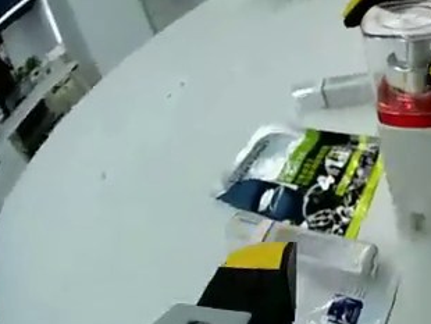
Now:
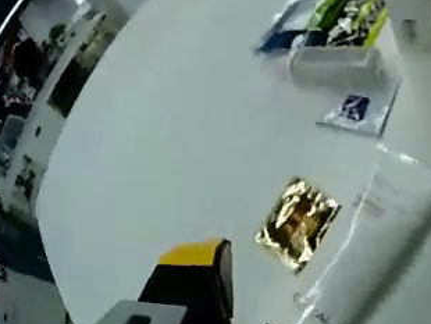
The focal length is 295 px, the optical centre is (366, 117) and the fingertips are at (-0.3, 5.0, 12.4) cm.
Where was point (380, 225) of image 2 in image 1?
out of view
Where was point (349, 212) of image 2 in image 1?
out of view
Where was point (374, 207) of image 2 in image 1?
out of view
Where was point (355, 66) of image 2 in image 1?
[347, 270]
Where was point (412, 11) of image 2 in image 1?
[423, 205]
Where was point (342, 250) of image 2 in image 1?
out of view
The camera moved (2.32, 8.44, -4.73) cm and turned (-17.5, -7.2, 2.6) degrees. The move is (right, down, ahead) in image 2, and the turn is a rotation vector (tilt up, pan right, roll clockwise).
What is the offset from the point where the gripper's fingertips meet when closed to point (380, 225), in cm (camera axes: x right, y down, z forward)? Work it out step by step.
Match in image 1: out of view, so can't triangulate
Estimated depth: about 17.8 cm
Right of the camera: about 0.8 cm
Down from the camera: about 6.8 cm
Offset = (right, down, depth) - fingertips = (0.8, 6.8, 17.8) - (-0.3, 5.0, 12.4) = (1.1, 1.8, 5.4) cm
Between the fingers? no
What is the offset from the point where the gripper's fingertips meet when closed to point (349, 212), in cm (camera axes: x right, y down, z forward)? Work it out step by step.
Match in image 1: out of view, so can't triangulate
Estimated depth: about 18.9 cm
Right of the camera: about -1.2 cm
Down from the camera: about 6.3 cm
Offset = (right, down, depth) - fingertips = (-1.2, 6.3, 18.9) - (-0.3, 5.0, 12.4) = (-0.9, 1.3, 6.5) cm
Between the fingers? no
